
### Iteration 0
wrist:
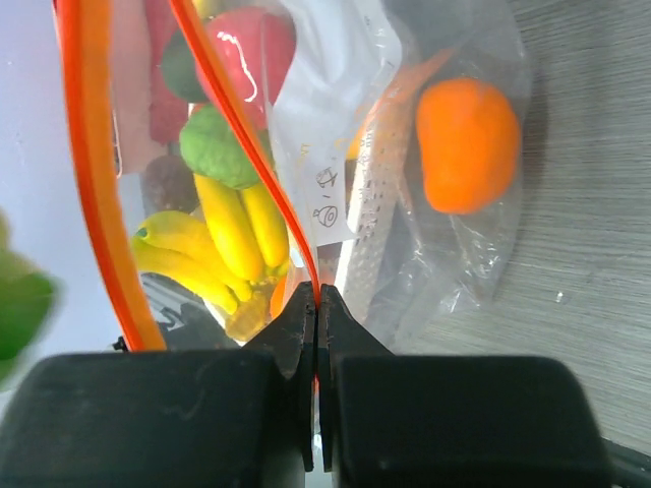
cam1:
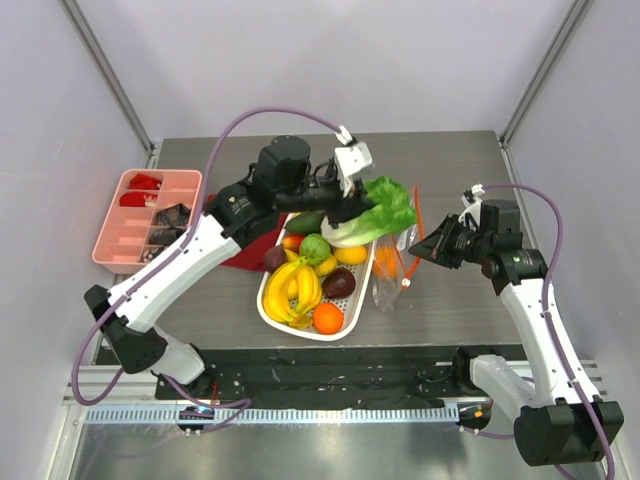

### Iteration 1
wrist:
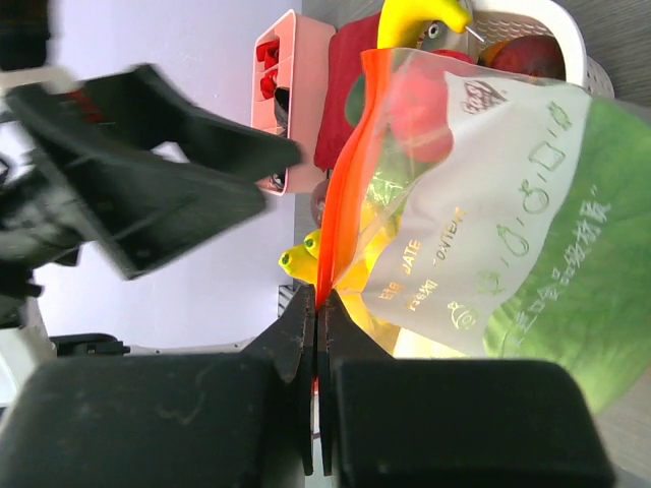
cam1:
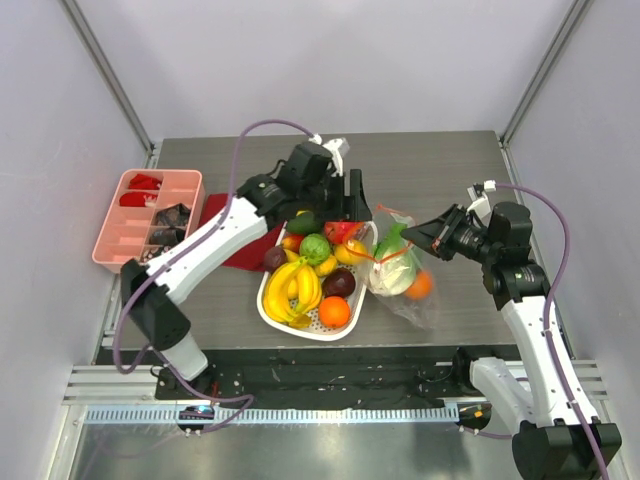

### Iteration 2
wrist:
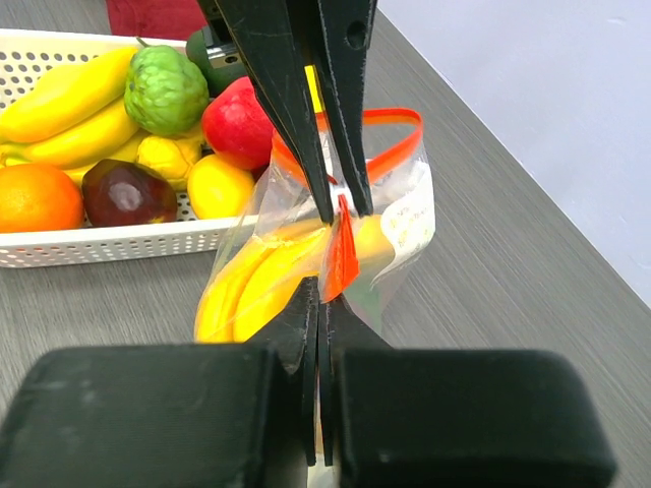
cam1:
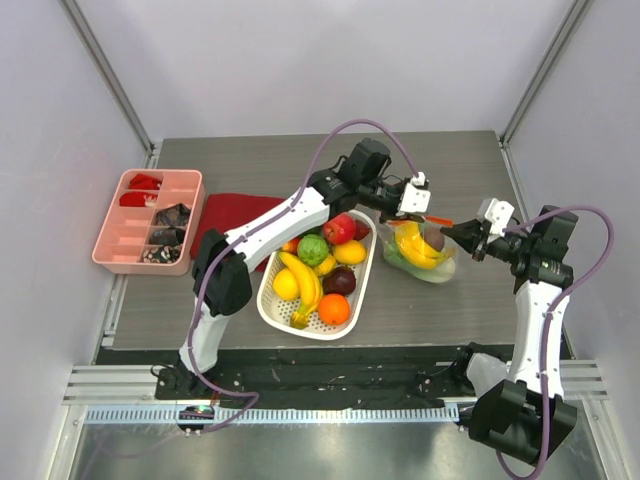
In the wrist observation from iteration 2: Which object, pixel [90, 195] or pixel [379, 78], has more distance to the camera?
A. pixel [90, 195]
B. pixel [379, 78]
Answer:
B
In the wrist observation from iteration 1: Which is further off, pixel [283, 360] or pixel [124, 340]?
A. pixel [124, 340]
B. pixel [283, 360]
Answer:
A
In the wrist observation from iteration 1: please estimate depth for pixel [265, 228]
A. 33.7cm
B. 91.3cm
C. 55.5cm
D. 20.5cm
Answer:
B
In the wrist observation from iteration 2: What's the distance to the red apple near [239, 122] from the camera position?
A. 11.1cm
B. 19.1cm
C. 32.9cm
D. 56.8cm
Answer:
C
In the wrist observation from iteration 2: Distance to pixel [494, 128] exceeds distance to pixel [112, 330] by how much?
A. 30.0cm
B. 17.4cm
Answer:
A
